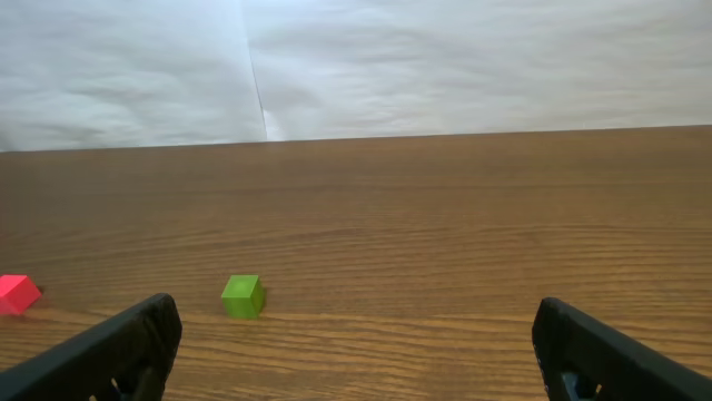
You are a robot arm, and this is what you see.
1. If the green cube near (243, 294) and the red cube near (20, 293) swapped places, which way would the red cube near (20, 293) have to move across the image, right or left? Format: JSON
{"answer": "right"}
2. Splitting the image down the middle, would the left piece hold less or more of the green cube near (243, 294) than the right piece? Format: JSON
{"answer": "more"}
